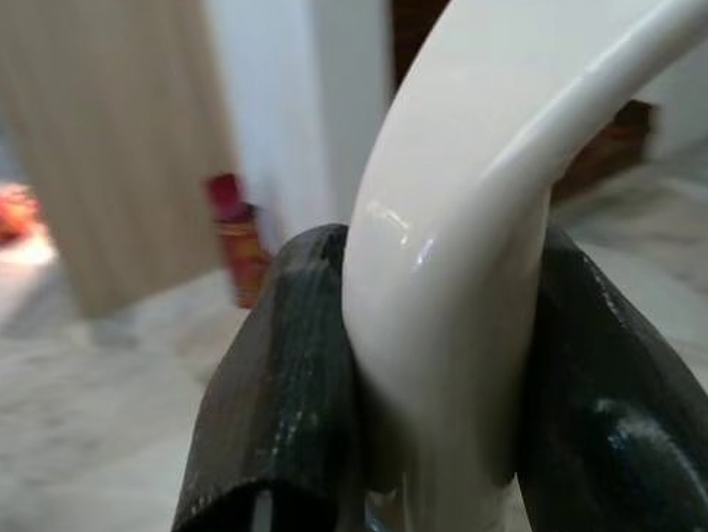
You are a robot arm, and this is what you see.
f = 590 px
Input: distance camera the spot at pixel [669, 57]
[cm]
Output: 7.8
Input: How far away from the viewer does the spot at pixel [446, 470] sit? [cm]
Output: 6.8
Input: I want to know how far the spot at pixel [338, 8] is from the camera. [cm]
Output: 88.6
